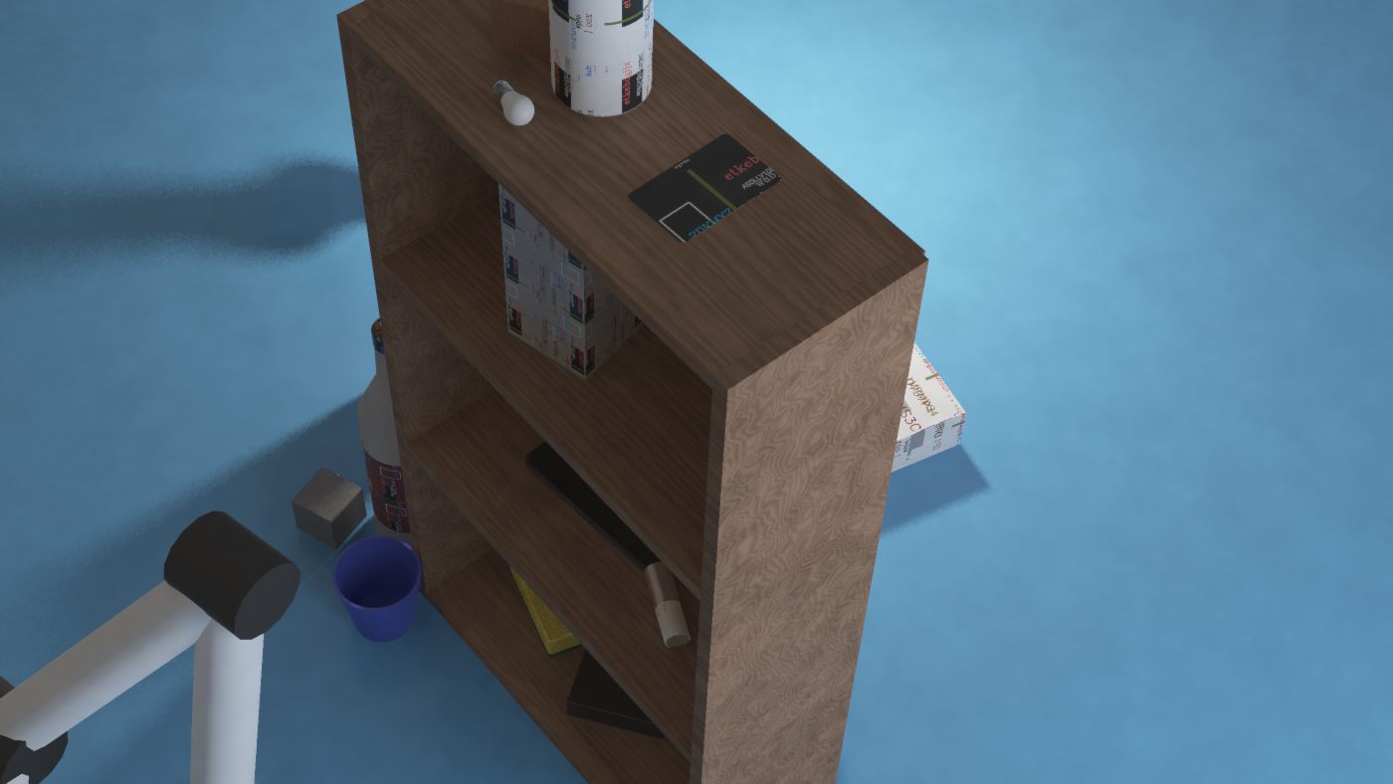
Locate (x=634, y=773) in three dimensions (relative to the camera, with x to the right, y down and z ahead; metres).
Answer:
(-0.056, 0.342, 1.872)

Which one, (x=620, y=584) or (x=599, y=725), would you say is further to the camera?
(x=599, y=725)

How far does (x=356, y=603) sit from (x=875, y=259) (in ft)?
2.793

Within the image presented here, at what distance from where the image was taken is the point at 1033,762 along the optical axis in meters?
1.905

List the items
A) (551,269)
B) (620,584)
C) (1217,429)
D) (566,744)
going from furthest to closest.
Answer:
(1217,429) → (566,744) → (620,584) → (551,269)

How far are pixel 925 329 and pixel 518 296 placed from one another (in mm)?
789

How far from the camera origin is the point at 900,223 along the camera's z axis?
7.558 feet

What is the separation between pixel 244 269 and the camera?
223.6 cm

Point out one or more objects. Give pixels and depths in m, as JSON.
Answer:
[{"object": "block", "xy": [329, 507], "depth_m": 1.994}, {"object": "card", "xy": [703, 188], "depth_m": 1.328}]

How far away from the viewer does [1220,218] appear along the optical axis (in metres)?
2.322

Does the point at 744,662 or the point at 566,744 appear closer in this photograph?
the point at 744,662

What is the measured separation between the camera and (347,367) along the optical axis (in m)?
2.159

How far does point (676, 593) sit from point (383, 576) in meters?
0.403

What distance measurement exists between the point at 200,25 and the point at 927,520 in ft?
3.490

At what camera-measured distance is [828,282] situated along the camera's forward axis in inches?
50.59

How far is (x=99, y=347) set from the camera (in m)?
2.165

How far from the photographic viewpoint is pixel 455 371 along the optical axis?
1.770 m

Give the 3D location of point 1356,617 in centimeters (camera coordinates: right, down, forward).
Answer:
(63.5, 21.7, 201.0)
